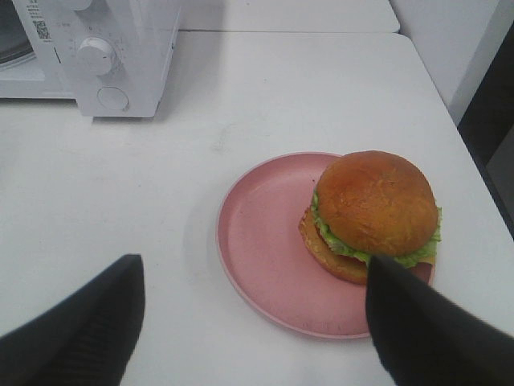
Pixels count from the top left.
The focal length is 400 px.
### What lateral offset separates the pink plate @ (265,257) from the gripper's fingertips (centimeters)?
right 1.3 centimeters

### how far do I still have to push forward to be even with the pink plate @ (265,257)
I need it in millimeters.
236 millimeters

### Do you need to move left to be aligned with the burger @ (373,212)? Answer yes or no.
no

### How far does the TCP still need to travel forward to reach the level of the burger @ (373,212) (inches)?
7.1 inches

